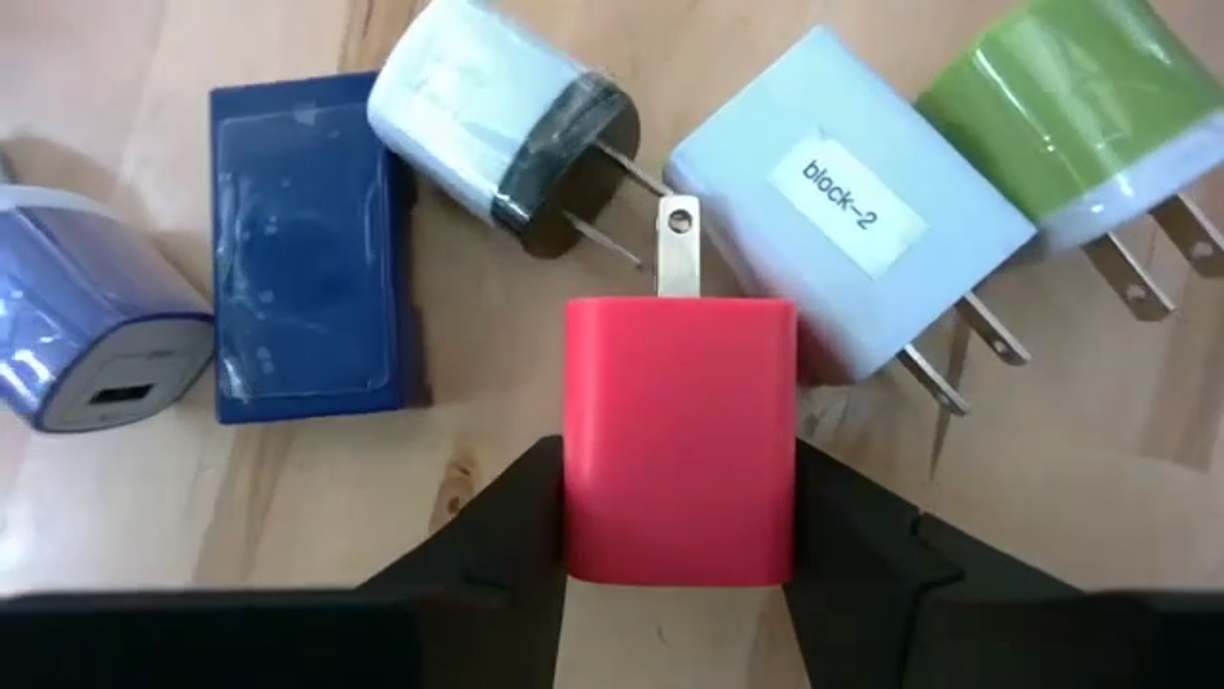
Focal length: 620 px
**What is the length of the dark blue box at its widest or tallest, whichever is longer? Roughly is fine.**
Around 60 millimetres.

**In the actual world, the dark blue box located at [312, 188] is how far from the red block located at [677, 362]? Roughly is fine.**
Around 73 millimetres.

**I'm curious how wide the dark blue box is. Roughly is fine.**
Around 34 millimetres.

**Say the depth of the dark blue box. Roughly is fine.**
Around 109 millimetres.

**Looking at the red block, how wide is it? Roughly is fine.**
Around 31 millimetres.

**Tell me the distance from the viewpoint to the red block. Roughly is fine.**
Around 83 millimetres.

